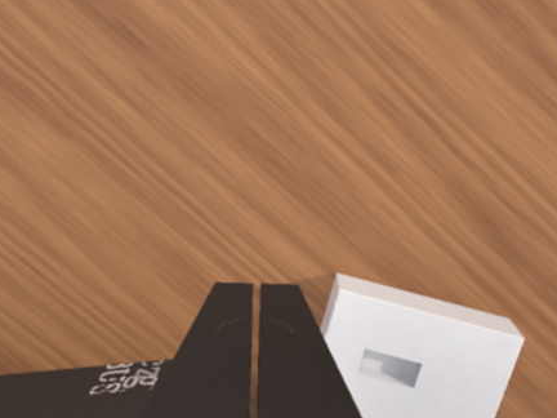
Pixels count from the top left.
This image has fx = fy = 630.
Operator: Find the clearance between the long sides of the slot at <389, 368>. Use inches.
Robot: Approx. 0.4 inches
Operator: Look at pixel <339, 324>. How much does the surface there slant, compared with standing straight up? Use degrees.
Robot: Approx. 90°
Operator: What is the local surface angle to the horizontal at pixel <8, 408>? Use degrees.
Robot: Approx. 90°
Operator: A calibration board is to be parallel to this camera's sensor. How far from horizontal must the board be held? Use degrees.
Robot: Approx. 14°
